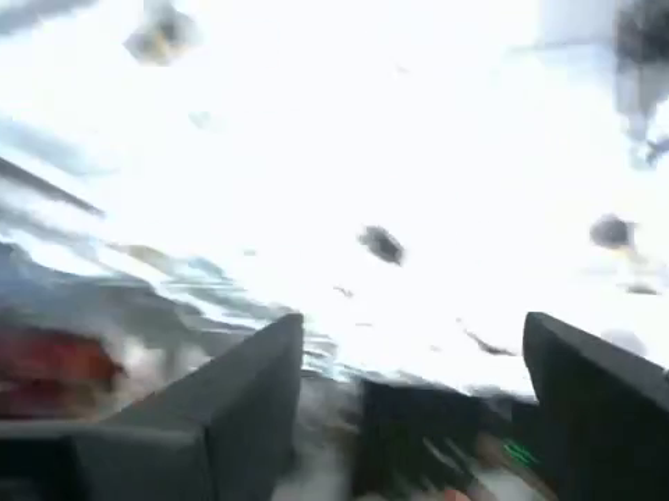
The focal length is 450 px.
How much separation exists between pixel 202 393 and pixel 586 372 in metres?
0.064

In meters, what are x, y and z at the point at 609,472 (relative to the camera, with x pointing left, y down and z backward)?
(-0.046, 0.037, -0.071)

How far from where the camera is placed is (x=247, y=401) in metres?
0.071

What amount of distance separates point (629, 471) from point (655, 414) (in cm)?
1.3

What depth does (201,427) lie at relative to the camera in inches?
2.31

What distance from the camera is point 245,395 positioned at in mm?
71

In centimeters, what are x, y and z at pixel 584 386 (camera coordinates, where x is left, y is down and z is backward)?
(-4.5, 2.4, -7.8)

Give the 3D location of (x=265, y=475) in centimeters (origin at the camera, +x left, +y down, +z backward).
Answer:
(1.2, 4.0, -8.1)

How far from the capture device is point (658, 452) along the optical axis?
0.060 m

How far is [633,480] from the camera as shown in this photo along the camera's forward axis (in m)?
0.066

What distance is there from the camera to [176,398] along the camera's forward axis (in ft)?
0.217

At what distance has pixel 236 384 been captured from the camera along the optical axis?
0.071m

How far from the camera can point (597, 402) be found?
0.074m

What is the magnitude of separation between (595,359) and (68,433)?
0.077 metres

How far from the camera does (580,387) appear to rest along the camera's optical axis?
7.9cm
